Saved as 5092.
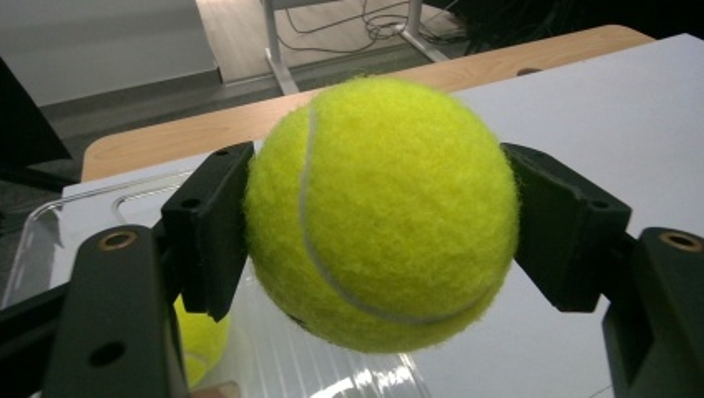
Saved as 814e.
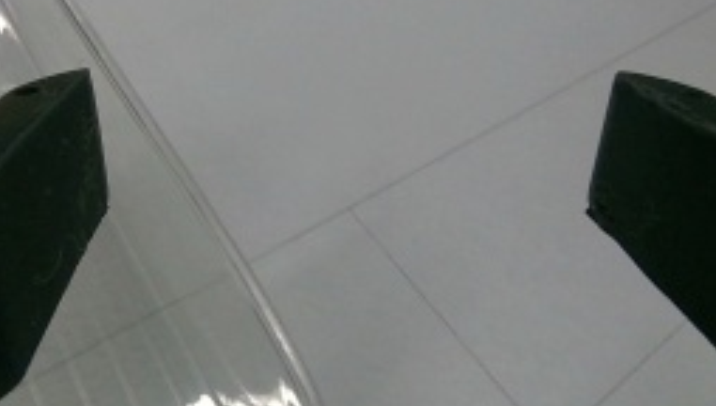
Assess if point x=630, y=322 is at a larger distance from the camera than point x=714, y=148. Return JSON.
{"estimate": true}

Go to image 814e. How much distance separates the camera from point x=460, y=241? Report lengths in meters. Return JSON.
{"estimate_m": 0.209}

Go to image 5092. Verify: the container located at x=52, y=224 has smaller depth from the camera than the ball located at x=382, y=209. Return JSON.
{"estimate": false}

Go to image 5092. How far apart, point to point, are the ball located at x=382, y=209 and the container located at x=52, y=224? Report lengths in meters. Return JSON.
{"estimate_m": 0.226}

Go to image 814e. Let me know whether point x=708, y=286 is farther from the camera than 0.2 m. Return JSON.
{"estimate": false}

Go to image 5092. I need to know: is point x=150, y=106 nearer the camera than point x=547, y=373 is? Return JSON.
{"estimate": false}

